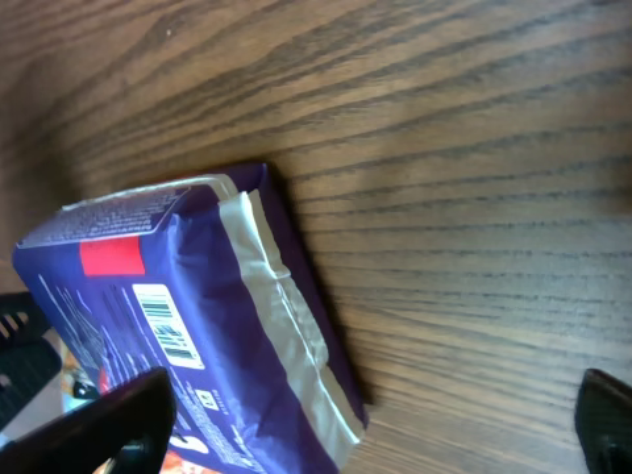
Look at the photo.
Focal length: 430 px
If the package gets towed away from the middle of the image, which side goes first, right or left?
Left

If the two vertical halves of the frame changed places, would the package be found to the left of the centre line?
No

